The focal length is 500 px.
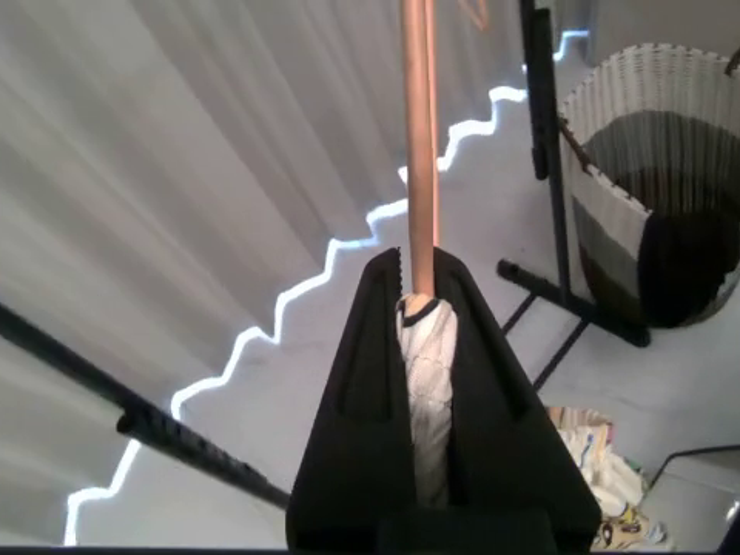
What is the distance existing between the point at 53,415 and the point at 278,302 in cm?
62.7

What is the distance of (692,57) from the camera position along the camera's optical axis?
0.939 metres

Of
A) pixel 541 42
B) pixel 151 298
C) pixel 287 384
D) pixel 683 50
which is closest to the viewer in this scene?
pixel 541 42

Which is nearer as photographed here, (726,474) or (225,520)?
(726,474)

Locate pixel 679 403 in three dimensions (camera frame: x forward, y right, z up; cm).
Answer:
(102.4, 63.5, -25.8)

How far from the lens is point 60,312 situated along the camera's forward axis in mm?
1016

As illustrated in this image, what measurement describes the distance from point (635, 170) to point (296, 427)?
1.066 metres

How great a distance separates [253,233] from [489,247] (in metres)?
0.658

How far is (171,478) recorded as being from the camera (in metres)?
1.365

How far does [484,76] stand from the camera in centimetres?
162.7

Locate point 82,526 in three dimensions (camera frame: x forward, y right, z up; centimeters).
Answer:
(136.1, -79.0, -68.5)

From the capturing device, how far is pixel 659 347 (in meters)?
1.100

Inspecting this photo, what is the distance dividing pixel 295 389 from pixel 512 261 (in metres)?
0.699

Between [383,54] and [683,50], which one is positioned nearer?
[683,50]

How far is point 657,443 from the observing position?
3.271 ft

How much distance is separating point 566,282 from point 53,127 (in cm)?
107.9

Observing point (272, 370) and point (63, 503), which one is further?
point (272, 370)

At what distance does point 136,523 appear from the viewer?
4.311 feet

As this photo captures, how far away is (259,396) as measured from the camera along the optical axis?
4.696 ft

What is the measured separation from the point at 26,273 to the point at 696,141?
1.348m

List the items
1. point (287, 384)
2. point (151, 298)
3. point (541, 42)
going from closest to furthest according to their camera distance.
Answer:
1. point (541, 42)
2. point (151, 298)
3. point (287, 384)

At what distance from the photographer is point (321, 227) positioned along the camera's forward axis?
1452 millimetres

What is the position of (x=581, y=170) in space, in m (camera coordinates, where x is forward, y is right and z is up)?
(0.897, 0.379, 0.192)
